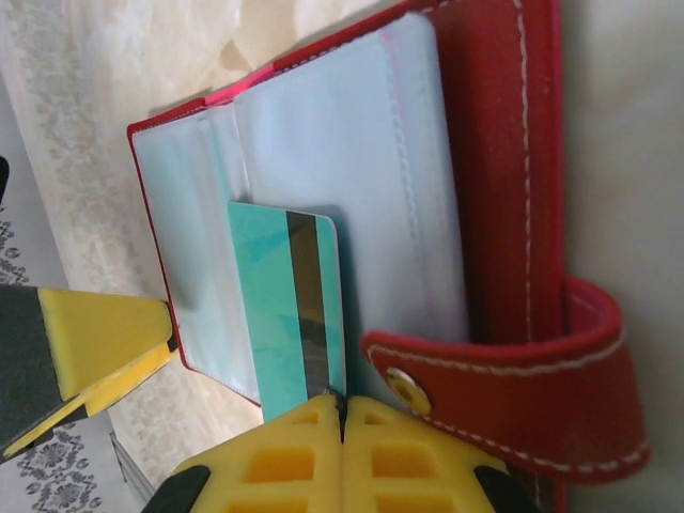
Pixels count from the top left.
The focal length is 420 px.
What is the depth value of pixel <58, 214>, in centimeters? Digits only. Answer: 42.6
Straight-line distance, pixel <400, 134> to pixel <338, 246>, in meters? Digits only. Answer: 0.026
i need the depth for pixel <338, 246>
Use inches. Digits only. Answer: 3.3
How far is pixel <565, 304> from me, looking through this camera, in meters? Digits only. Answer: 0.060
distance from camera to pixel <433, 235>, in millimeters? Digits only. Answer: 67
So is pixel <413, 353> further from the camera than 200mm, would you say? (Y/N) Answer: N
